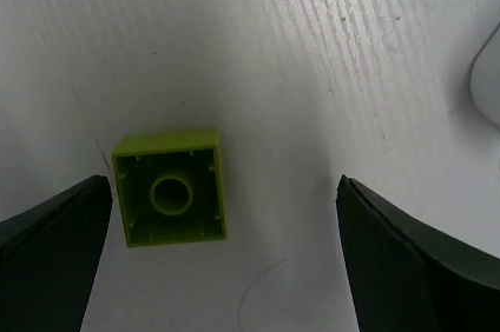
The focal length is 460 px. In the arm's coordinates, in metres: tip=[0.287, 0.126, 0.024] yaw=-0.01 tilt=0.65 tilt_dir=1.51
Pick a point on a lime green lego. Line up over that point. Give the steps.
Lime green lego: at (169, 177)
Where the gripper would land: (222, 187)
Offset right in the image ≈ -0.016 m
Offset up in the image ≈ 0.006 m
Image right, in the arm's axes = (cos(yaw), sin(yaw)) = (cos(-0.01), sin(-0.01)) = (1.000, -0.010)
Image up, in the arm's axes = (-sin(yaw), cos(yaw)) = (0.010, 1.000)
Move = offset right · image right + offset up · image up = -0.016 · (1.000, -0.010) + 0.006 · (0.010, 1.000) = (-0.016, 0.006) m
New position = tip + move = (0.287, 0.126) + (-0.016, 0.006) = (0.271, 0.132) m
Length of the move = √((-0.016)² + 0.006²) = 0.017 m
Lined up to begin with (within 0.02 m)? 0.017 < 0.02, so yes
